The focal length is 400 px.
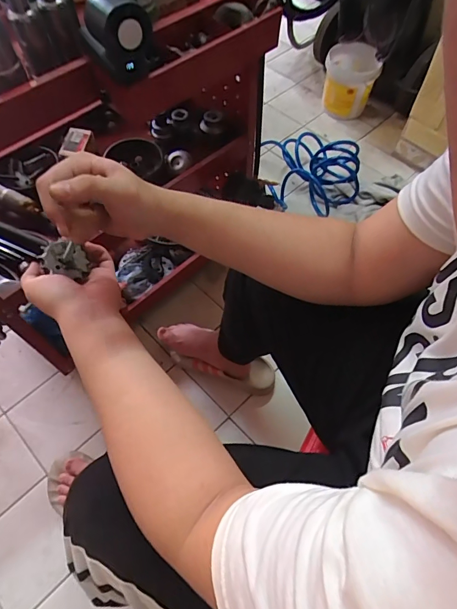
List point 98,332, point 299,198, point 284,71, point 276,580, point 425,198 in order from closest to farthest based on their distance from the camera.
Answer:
point 276,580
point 425,198
point 98,332
point 299,198
point 284,71

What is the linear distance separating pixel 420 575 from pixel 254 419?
3.022ft

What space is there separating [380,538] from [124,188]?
0.313 metres

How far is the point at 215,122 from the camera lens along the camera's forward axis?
95.0 cm

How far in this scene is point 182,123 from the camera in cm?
97.9

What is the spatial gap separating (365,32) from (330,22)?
1.360 ft

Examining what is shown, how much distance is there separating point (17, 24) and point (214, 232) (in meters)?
0.404

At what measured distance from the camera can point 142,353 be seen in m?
0.404

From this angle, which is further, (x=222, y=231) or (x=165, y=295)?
(x=165, y=295)

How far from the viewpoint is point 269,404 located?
3.380 feet

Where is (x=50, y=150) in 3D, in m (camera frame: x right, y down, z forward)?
(-0.410, -0.355, 0.909)

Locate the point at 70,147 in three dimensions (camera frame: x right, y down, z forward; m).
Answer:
(-0.365, -0.362, 0.911)

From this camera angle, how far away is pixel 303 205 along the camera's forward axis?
57.08 inches

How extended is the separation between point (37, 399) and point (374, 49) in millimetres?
1712

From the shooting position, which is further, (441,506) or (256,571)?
(256,571)

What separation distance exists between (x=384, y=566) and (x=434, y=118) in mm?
1640

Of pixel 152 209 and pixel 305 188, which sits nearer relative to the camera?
pixel 152 209

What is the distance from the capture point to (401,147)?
1.530 m

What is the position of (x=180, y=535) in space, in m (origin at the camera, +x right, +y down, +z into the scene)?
(-0.037, 0.178, 0.307)

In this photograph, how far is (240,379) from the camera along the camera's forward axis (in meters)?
1.005

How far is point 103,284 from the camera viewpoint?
45.7 cm

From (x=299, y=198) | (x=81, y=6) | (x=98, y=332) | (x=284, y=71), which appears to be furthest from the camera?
(x=284, y=71)

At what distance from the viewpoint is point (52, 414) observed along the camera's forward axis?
1.014 metres
